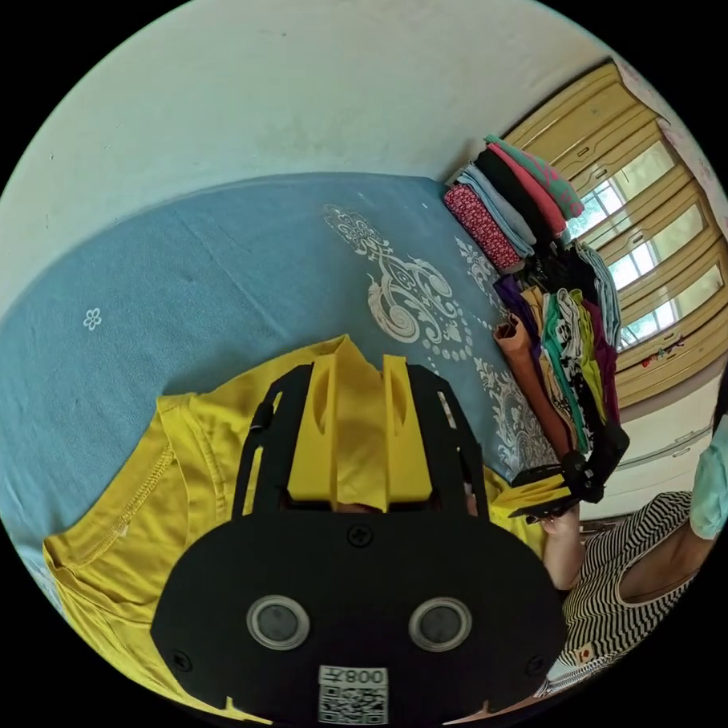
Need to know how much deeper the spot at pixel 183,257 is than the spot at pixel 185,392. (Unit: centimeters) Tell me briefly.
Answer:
3.6 cm farther.
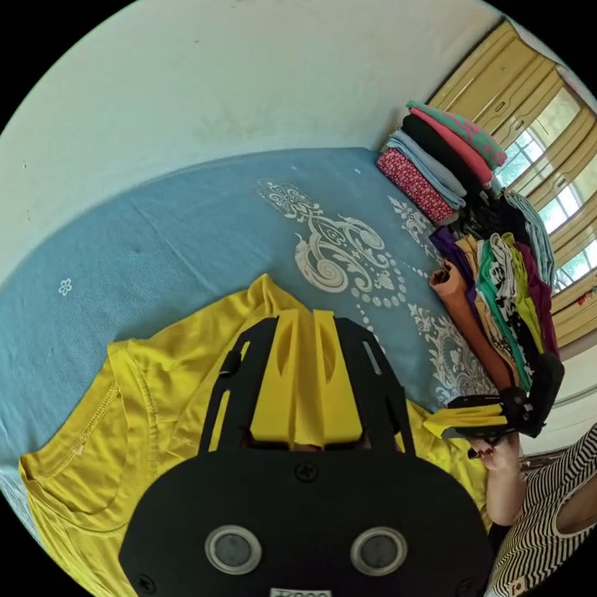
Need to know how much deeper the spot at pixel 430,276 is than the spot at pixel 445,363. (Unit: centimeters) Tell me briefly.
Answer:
14.8 cm farther.
